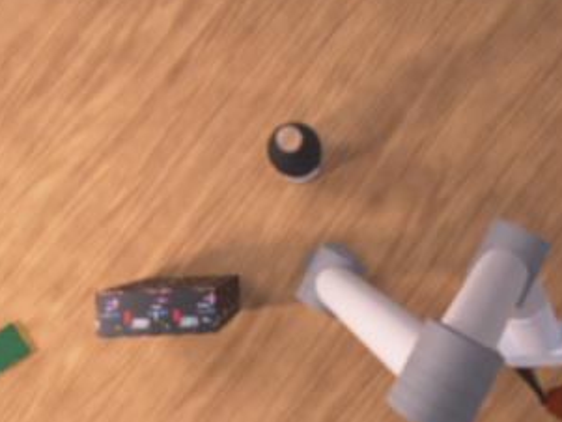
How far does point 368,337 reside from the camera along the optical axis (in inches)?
26.13

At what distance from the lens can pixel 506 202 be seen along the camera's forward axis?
109.1 centimetres

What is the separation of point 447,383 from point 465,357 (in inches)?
0.99

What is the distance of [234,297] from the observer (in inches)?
41.78

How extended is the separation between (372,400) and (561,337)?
39.5 cm

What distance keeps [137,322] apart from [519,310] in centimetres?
48.9

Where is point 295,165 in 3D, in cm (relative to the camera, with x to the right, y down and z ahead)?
(2.2, -6.1, 90.4)

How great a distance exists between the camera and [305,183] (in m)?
1.118

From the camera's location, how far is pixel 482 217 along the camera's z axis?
1094mm

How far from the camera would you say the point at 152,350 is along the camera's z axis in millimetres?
1132

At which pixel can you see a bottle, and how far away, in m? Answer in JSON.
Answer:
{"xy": [299, 159], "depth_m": 0.893}

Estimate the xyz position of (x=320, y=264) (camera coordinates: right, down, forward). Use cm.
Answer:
(5.4, 7.1, 89.1)

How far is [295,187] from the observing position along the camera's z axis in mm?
1119

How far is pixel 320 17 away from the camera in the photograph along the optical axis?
3.680ft
